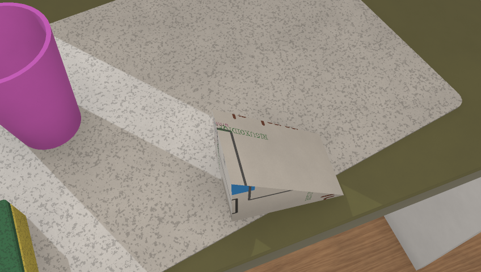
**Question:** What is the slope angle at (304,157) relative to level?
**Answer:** 37°.

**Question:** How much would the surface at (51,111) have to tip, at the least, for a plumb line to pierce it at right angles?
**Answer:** 84°.

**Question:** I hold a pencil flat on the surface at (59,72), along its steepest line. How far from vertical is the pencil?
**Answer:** 7°.

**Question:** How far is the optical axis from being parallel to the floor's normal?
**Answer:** 31°.

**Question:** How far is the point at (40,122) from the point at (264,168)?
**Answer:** 15.7 cm.

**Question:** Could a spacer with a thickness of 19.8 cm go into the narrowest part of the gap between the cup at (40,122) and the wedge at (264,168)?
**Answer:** No.

